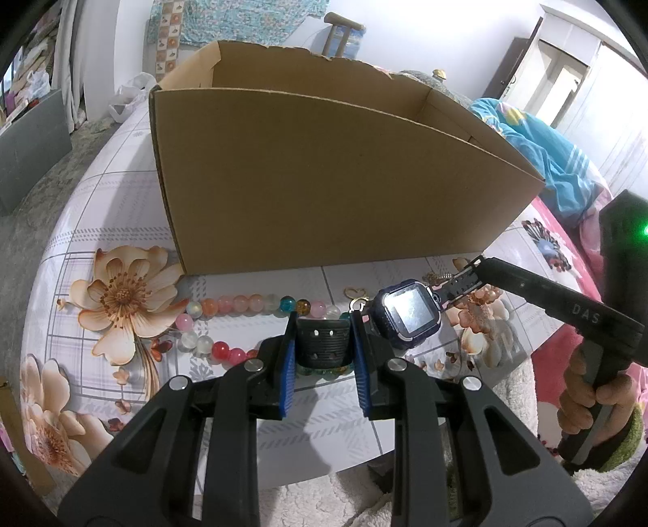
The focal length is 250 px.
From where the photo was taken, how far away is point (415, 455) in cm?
4.1

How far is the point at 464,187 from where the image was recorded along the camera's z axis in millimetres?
135

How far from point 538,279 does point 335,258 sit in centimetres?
14.7

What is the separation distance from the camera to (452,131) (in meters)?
0.265

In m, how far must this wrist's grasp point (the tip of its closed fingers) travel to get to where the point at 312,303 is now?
0.026

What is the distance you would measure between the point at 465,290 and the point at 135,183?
0.293 meters

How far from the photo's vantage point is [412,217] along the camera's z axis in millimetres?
150

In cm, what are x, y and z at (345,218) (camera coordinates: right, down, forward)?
(1.0, -2.2, 13.4)

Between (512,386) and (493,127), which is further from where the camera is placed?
(493,127)

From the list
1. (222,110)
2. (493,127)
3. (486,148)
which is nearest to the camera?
(222,110)

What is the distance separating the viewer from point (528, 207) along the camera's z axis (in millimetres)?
338

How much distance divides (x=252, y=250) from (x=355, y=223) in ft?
0.199

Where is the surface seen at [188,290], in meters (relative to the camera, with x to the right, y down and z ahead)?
(-0.084, 0.019, 0.135)

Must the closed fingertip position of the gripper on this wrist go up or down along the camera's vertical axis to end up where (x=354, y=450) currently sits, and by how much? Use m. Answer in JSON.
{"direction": "down", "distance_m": 0.070}

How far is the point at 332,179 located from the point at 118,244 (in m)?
0.154

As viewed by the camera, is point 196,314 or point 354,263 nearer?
point 196,314

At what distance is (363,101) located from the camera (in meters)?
0.281

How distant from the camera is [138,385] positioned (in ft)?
0.298

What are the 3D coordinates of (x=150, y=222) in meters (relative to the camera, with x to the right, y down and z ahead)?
(-0.131, -0.027, 0.152)

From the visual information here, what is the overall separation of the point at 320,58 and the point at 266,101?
23.3 cm

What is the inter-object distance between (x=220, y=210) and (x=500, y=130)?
0.833 metres

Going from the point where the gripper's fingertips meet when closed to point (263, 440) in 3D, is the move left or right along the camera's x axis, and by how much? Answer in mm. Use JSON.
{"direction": "left", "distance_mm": 31}

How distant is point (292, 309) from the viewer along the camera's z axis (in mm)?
145

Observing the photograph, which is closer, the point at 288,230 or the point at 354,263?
the point at 288,230

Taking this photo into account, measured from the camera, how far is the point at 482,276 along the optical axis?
0.160 meters

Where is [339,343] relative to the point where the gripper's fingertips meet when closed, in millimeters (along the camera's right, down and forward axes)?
(6, 0, -32)

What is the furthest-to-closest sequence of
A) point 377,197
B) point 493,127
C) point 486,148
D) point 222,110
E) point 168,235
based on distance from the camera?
point 493,127 → point 486,148 → point 168,235 → point 377,197 → point 222,110
